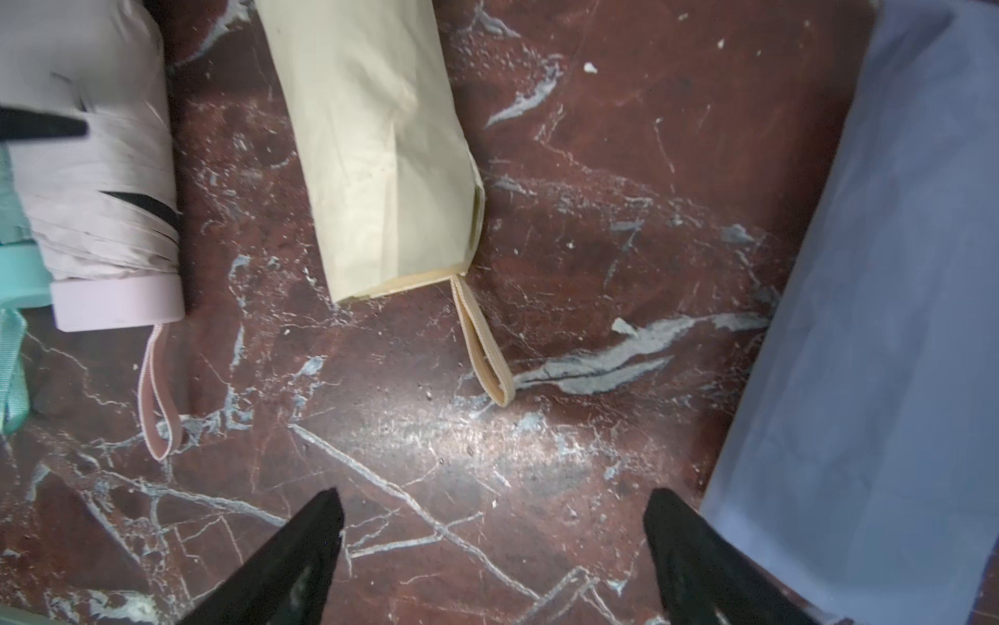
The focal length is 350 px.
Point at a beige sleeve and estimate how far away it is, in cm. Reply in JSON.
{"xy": [379, 152], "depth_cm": 11.6}
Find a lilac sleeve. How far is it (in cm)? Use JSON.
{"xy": [876, 324], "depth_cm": 10.3}
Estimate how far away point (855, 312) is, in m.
0.106
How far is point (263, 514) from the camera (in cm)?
19.0
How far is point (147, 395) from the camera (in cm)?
18.3
